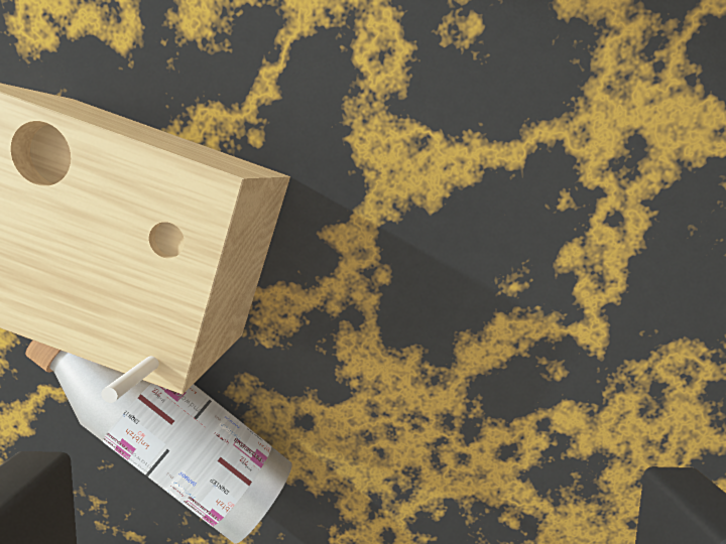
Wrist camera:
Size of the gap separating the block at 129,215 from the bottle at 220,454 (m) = 0.011
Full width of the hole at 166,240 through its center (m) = 0.014
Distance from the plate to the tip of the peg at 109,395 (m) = 0.029
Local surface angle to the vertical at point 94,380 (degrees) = 56
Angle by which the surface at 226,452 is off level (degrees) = 55
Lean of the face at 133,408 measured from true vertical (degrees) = 59
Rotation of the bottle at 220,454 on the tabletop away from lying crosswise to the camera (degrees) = 40
